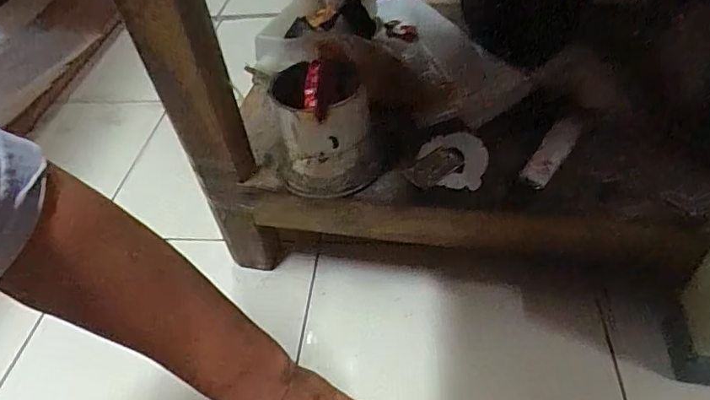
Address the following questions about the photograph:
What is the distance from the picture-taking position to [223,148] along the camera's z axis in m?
0.451

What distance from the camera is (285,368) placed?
0.379m

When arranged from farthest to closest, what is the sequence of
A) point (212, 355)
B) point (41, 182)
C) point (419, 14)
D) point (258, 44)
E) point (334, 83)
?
point (419, 14), point (258, 44), point (334, 83), point (212, 355), point (41, 182)

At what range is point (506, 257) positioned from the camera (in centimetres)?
47.1

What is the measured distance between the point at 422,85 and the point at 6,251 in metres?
0.389

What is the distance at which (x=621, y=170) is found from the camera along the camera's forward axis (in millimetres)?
453

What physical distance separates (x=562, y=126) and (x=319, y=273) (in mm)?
299

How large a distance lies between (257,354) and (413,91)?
293 mm

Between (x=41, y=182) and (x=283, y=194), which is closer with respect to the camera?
(x=41, y=182)

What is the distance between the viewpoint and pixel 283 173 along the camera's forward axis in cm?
46.8

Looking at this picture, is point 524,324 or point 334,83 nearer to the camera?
point 334,83

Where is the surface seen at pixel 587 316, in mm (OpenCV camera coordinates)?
(219, 110, 470)

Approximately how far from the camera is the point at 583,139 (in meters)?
0.479

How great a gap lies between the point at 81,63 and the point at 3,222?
0.835m

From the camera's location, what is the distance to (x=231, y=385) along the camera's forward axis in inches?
13.19

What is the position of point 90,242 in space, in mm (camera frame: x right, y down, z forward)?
(-146, 24, 277)

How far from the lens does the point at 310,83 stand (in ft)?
1.407

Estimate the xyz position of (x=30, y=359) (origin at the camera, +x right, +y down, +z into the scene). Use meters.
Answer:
(-0.323, 0.158, 0.499)

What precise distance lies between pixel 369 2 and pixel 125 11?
43.0 cm

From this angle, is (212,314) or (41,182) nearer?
(41,182)

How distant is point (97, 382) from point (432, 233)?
1.170ft

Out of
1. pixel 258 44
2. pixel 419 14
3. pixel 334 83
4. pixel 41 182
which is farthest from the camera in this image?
pixel 419 14

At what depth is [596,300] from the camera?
0.465 meters
